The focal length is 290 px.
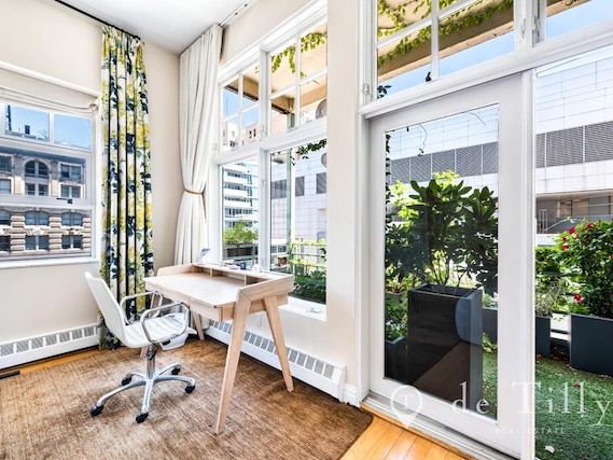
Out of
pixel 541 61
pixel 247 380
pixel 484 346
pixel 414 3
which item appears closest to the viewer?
pixel 541 61

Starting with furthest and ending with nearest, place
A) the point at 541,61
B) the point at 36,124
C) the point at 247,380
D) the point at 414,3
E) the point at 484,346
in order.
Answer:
the point at 36,124, the point at 247,380, the point at 414,3, the point at 484,346, the point at 541,61

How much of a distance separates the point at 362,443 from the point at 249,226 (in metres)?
2.10

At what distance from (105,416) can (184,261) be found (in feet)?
5.19

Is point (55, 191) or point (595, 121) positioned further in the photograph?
point (55, 191)

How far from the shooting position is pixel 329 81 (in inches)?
81.4

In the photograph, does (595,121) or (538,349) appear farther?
(538,349)

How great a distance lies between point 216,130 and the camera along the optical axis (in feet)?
10.9

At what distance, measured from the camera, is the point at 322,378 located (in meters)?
2.06

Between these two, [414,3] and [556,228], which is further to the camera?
[414,3]

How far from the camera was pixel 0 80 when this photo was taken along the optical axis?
249 cm

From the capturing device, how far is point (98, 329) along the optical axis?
9.46 ft

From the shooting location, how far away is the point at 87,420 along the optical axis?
1.80 m

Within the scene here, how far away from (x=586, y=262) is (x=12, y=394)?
375 centimetres

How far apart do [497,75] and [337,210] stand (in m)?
1.14

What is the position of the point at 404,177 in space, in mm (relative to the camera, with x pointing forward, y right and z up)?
(1880, 643, 345)

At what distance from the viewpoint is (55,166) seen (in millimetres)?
2855

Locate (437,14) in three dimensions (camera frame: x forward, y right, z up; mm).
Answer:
(1702, 781, 1279)

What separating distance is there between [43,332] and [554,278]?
4.03 metres

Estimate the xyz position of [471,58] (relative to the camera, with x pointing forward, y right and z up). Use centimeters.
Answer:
(157, 91, 94)

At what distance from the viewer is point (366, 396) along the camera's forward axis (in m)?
1.97

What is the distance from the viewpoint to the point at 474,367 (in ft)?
5.20

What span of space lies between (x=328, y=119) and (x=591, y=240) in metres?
1.68
